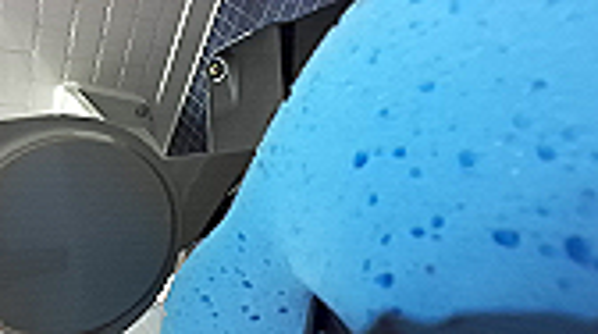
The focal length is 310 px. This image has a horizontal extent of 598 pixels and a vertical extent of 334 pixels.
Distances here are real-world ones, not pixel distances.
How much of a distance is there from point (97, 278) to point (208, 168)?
127 millimetres

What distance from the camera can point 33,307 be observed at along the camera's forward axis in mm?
163

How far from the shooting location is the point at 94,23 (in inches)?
38.62

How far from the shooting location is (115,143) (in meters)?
0.183

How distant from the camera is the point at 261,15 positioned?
0.979m

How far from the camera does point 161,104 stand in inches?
47.80

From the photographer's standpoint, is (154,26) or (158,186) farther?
(154,26)

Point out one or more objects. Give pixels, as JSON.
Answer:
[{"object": "blue sponge", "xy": [428, 179]}]

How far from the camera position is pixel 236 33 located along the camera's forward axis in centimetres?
104.4

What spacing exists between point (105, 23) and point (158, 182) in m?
1.066

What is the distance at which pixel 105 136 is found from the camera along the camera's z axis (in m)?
0.179

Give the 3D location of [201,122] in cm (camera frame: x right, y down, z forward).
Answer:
(-33.5, -17.8, 116.5)

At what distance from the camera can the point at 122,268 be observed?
0.630 feet

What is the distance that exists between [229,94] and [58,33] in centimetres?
65.6

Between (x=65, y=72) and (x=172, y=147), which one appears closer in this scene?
(x=65, y=72)

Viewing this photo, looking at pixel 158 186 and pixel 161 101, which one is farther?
pixel 161 101

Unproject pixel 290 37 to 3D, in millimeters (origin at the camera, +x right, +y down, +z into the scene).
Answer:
(-1, -274, 641)

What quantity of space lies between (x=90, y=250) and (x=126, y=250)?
0.064ft
